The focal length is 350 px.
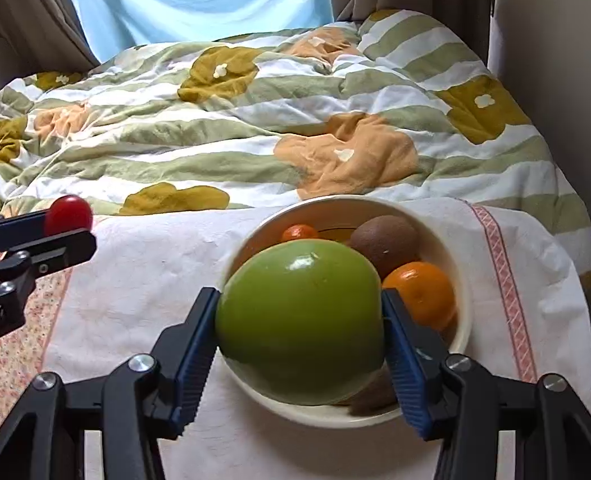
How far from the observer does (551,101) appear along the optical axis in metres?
0.746

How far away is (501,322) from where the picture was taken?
0.823 feet

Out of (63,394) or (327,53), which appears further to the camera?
(327,53)

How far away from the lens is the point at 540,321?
0.240m

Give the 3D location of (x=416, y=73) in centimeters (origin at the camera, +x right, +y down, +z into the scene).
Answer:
(33.0, -44.5, 81.5)

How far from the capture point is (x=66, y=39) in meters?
1.064

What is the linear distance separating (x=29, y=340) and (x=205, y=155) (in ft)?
1.674

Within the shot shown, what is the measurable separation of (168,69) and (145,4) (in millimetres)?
560

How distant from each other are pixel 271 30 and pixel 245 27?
111 mm

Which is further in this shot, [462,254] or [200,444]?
[462,254]

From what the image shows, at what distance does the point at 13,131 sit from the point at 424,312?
1275mm

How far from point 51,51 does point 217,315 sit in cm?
170.6

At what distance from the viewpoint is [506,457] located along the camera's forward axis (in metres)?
0.185

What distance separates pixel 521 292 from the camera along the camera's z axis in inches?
10.22

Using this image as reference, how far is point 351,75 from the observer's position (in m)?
0.739

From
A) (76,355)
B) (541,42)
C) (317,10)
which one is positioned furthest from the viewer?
(317,10)

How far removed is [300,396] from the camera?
96 millimetres

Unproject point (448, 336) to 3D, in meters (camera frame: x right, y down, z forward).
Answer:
(0.113, 0.073, 0.232)

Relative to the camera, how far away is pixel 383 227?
0.890ft

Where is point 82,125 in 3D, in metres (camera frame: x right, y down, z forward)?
(-0.658, -0.336, 0.868)

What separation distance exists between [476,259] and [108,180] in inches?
30.66

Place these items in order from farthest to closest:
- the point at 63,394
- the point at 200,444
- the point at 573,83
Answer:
the point at 573,83 → the point at 200,444 → the point at 63,394

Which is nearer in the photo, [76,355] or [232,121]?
[76,355]
